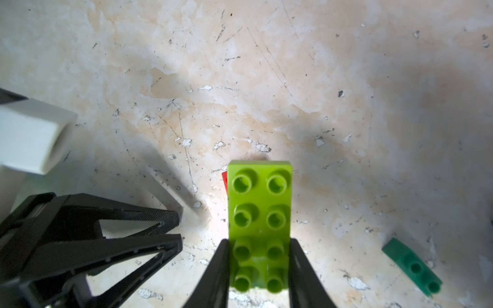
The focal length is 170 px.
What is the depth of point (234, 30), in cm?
17.2
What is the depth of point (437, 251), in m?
0.144
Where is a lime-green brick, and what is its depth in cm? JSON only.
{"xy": [259, 181], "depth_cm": 8.2}
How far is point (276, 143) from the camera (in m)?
0.162
